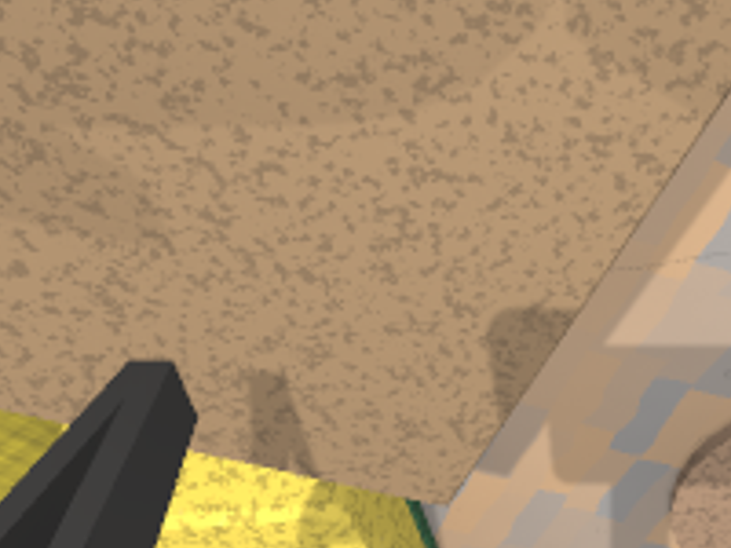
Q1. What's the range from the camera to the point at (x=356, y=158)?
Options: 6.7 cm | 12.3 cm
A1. 12.3 cm

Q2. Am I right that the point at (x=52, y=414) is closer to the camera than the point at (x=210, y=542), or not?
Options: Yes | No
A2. Yes

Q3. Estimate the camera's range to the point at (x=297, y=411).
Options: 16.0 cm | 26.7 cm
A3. 16.0 cm

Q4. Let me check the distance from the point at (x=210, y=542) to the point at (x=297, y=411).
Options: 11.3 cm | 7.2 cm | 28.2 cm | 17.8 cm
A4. 7.2 cm

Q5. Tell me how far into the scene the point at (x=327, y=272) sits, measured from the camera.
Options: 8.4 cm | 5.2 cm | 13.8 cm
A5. 13.8 cm

